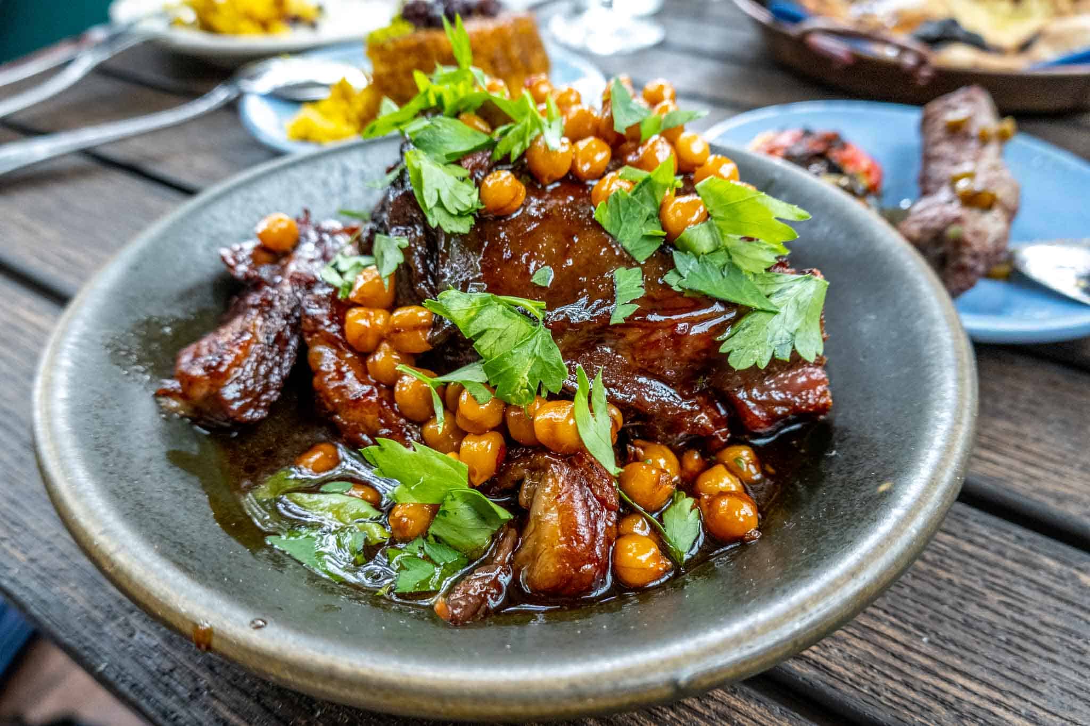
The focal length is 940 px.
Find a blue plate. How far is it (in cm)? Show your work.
Location: (281, 111)
Edge pixels: (239, 114), (592, 65)
Apparent size = √((592 − 239)² + (114 − 65)²) = 356 px
Physical size ≈ 16.4 cm
Distance from the camera = focal length × physical size / apparent size = 940 × 16.4 / 356 = 43.3 cm
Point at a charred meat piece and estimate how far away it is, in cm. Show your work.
Location: (580, 310)
Edge pixels: (384, 199), (819, 415)
Apparent size = √((819 − 384)² + (415 − 199)²) = 486 px
Physical size ≈ 12.4 cm
Distance from the camera = focal length × physical size / apparent size = 940 × 12.4 / 486 = 24.0 cm
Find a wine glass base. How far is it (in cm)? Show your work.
Location: (605, 32)
Edge pixels: (548, 26), (665, 36)
Apparent size = √((665 − 548)² + (36 − 26)²) = 117 px
Physical size ≈ 6.7 cm
Distance from the camera = focal length × physical size / apparent size = 940 × 6.7 / 117 = 53.8 cm
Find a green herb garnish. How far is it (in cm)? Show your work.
Location: (442, 490)
Edge pixels: (378, 442), (492, 535)
Apparent size = √((492 − 378)² + (535 − 442)²) = 147 px
Physical size ≈ 3.5 cm
Distance from the camera = focal length × physical size / apparent size = 940 × 3.5 / 147 = 22.4 cm
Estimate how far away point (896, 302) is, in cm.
25.2
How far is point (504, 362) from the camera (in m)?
0.23
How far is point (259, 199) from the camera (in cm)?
30.0
